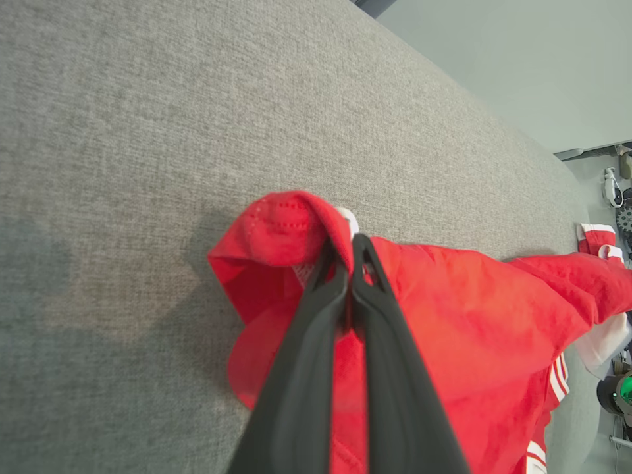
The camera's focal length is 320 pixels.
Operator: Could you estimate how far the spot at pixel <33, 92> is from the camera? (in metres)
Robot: About 0.094 metres
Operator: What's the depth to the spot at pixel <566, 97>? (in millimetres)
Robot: About 709 millimetres
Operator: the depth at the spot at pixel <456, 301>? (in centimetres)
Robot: About 17.4 centimetres
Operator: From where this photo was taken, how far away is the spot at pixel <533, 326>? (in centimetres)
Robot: About 20.7 centimetres
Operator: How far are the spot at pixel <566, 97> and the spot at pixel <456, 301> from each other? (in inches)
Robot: About 33.2 inches
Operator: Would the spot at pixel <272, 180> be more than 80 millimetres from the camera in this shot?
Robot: Yes
